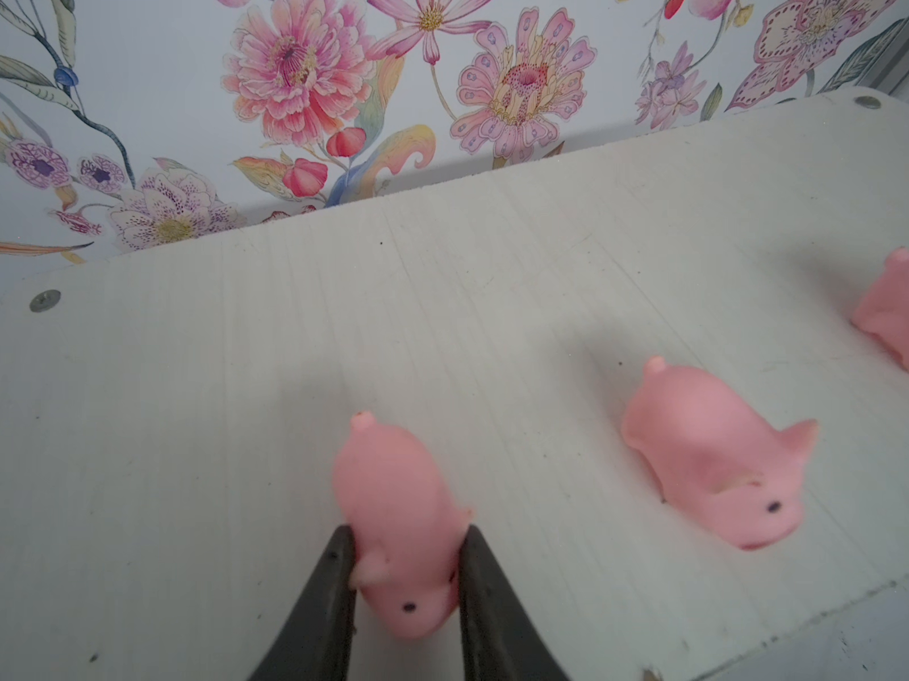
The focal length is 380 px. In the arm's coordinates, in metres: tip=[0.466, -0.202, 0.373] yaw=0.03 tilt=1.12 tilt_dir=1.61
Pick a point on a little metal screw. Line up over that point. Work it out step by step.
Little metal screw: pixel (44, 301)
Where the gripper would land: (405, 551)
Offset right in the picture: about -0.159 m
Offset up in the picture: about 0.097 m
Picture right, in the arm's axes = (cos(yaw), sin(yaw)) = (cos(0.03), sin(0.03)) = (1.000, 0.030)
Picture up, in the arm's axes = (-sin(yaw), cos(yaw)) = (-0.030, 1.000)
Move = offset right * picture right + offset up * picture up = -0.159 * (1.000, 0.030) + 0.097 * (-0.030, 1.000) = (-0.162, 0.092) m
Goal = tip + move = (0.466, -0.202) + (-0.162, 0.092) = (0.304, -0.110) m
Length of the move = sqrt((-0.162)^2 + 0.092^2) = 0.186 m
Already lined up (within 0.02 m)? 0.186 >= 0.02, so no
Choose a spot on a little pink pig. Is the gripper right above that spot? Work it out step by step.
Little pink pig: pixel (726, 464)
Where the gripper would land: (405, 551)
Offset right in the picture: about 0.081 m
Offset up in the picture: about 0.016 m
Picture right, in the arm's axes = (cos(yaw), sin(yaw)) = (cos(0.03), sin(0.03)) = (1.000, 0.030)
Picture up, in the arm's axes = (-sin(yaw), cos(yaw)) = (-0.030, 1.000)
Move = offset right * picture right + offset up * picture up = 0.081 * (1.000, 0.030) + 0.016 * (-0.030, 1.000) = (0.081, 0.018) m
Goal = tip + move = (0.466, -0.202) + (0.081, 0.018) = (0.547, -0.184) m
Length of the move = sqrt(0.081^2 + 0.018^2) = 0.083 m
Lined up (within 0.02 m)? 0.083 >= 0.02, so no
